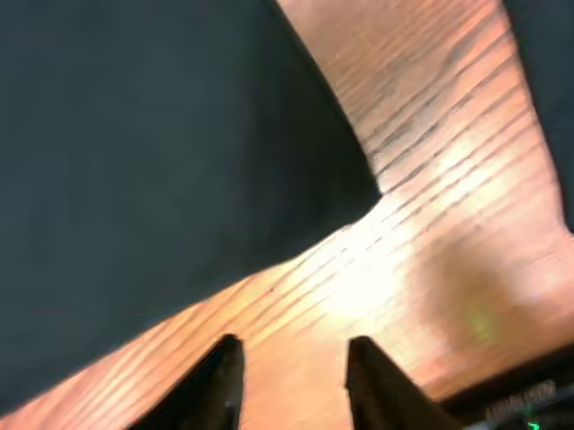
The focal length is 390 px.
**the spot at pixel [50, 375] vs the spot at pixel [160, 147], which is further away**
spot at pixel [50, 375]

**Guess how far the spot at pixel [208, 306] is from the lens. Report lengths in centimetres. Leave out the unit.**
23.6

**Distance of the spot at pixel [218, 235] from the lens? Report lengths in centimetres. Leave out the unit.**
20.9

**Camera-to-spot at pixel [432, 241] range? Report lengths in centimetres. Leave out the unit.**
20.8

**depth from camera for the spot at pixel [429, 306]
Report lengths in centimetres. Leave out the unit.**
23.1

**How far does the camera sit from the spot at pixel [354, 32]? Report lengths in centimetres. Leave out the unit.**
15.8

